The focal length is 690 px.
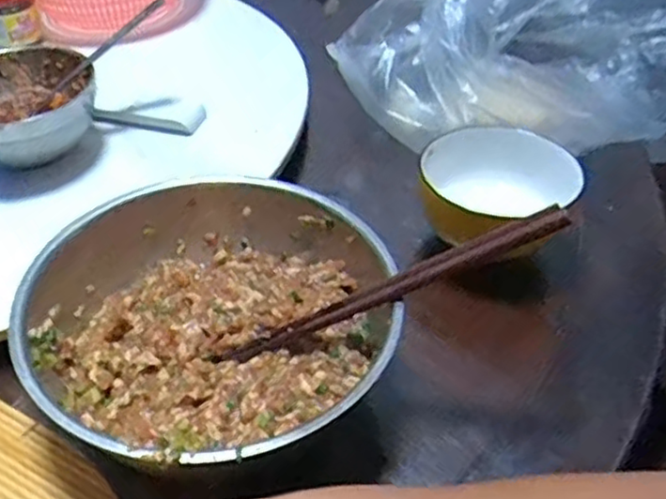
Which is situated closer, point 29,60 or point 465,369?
point 465,369

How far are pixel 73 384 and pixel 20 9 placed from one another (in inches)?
20.08

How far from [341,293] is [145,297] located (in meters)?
0.14

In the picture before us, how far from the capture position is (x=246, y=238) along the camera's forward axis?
497mm

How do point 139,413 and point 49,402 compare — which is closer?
point 49,402

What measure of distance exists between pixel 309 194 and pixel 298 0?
115.6 centimetres

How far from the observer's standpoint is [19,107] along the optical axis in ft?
1.96

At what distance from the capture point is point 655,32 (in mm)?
723

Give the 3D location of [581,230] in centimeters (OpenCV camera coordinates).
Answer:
(18.7, -1.4, 54.8)

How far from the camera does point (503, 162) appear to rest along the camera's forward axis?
0.58 meters

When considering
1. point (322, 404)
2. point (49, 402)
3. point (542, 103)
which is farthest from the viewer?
point (542, 103)

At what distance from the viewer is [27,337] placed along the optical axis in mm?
376

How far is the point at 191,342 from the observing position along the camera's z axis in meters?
0.43

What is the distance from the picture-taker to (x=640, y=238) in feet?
1.88

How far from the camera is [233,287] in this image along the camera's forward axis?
0.46m

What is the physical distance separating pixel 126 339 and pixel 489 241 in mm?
235

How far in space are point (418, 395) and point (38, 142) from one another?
0.36m

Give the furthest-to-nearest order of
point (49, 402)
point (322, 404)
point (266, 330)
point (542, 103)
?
point (542, 103) → point (266, 330) → point (322, 404) → point (49, 402)

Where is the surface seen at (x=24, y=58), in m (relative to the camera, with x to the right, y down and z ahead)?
(-0.283, -0.176, 0.607)

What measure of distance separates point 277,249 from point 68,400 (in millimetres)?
179

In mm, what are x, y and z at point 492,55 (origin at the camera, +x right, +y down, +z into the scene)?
(122, -150, 553)

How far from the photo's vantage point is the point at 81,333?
17.53 inches
